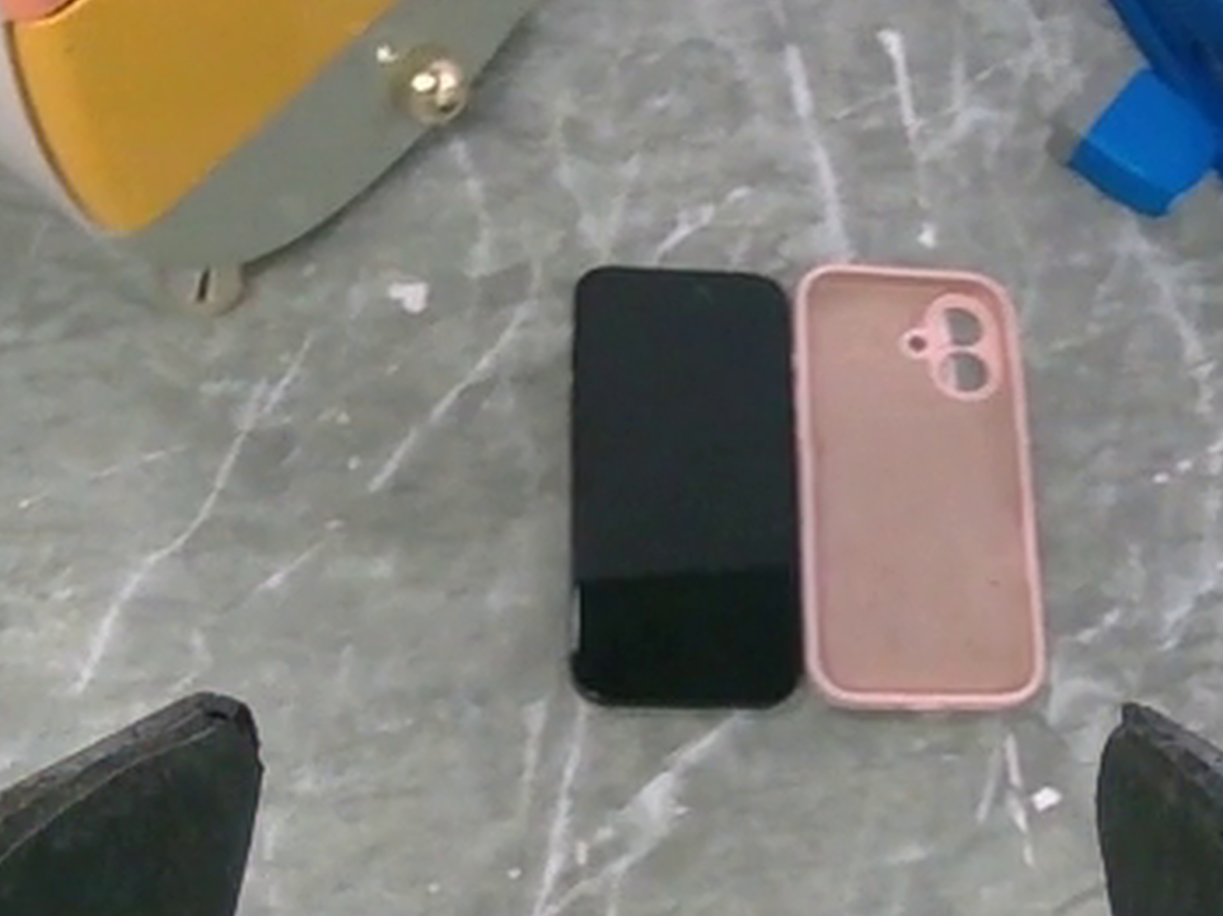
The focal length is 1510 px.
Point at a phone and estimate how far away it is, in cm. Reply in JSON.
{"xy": [683, 533], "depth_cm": 47.4}
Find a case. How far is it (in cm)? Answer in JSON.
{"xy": [920, 484], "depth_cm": 49.6}
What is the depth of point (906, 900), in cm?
45.2
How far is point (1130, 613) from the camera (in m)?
0.496
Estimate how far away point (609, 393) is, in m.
0.485
